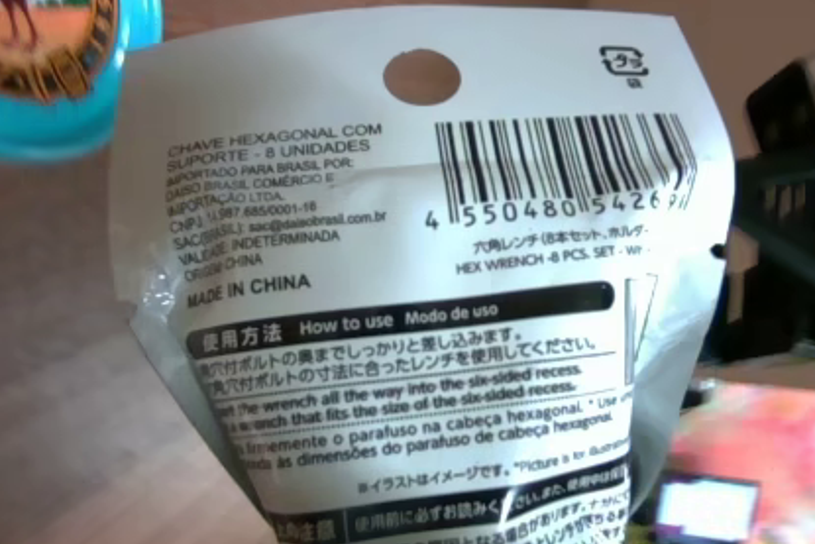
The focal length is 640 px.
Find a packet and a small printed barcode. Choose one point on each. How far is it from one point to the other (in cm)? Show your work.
Packet: pixel (417, 275), depth ≈ 6.7 cm
Small printed barcode: pixel (588, 156), depth ≈ 7.2 cm
Difference in the image plane ≈ 2.4 cm
Depth difference = 7.2 − 6.7 = 0.5 cm
Total distance = √(difference in the image plane² + depth difference²) = √(2.4² + 0.5²) = 2.5 cm
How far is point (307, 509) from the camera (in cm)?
6.6
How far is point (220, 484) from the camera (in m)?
0.254
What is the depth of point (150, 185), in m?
0.070
